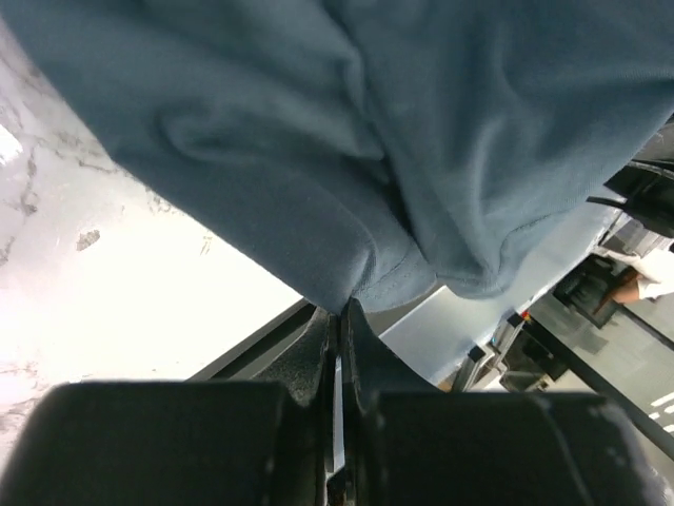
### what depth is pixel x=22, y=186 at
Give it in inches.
Estimated at 5.4 inches.

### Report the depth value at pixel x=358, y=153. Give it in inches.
It's 6.7 inches away.

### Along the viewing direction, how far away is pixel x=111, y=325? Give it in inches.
Looks like 7.9 inches.

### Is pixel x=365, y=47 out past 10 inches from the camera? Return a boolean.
False

